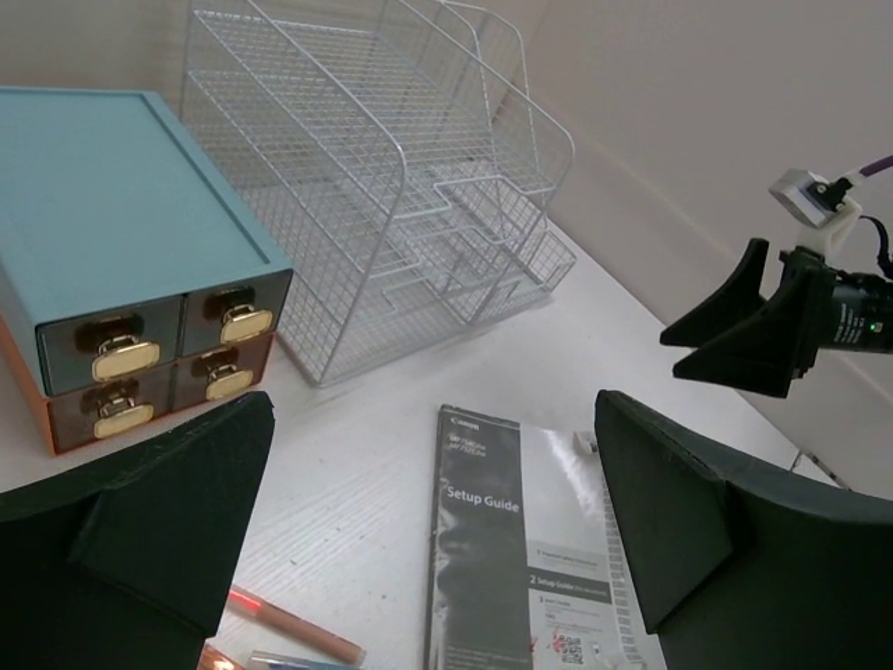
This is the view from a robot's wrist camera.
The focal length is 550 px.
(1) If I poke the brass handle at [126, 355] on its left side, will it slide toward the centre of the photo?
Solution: yes
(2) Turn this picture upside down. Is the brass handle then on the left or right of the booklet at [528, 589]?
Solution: right
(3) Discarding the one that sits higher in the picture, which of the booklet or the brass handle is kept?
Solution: the booklet
